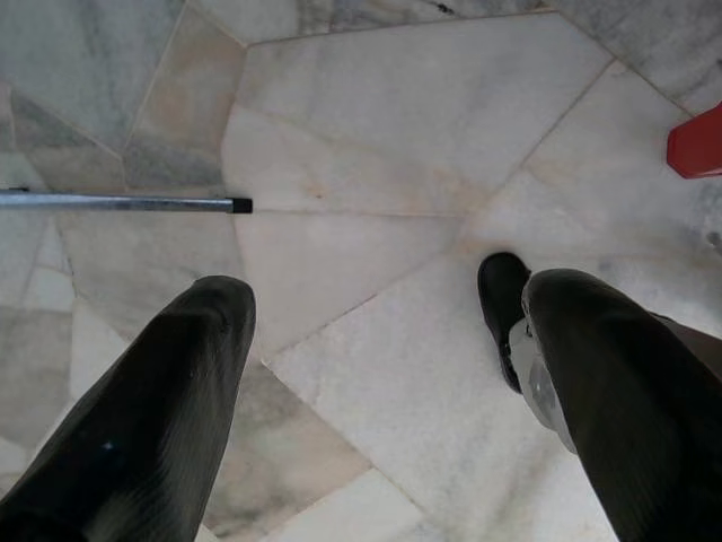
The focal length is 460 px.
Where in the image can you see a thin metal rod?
(125, 203)

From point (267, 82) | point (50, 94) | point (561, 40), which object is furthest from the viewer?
point (50, 94)

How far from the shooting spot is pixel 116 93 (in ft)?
2.285

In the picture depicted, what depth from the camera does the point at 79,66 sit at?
2.302 ft

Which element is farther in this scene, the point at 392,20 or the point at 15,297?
the point at 15,297

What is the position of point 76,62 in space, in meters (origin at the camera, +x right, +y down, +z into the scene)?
(-0.446, -0.322, 0.702)

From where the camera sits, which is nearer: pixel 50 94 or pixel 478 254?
pixel 478 254

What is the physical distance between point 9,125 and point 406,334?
2.381 feet

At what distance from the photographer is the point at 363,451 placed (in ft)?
2.284

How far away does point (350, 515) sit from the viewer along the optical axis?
28.20 inches

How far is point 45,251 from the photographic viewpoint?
767 millimetres

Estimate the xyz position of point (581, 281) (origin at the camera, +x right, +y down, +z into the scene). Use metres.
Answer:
(0.044, 0.002, 0.092)

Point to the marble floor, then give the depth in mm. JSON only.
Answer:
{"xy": [361, 136], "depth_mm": 637}

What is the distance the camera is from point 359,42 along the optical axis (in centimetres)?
61.9

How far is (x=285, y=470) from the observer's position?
728 millimetres

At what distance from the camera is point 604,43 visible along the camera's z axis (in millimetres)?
569

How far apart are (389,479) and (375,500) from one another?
45 millimetres

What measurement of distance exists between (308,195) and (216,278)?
578mm

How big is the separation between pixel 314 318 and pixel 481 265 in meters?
0.255
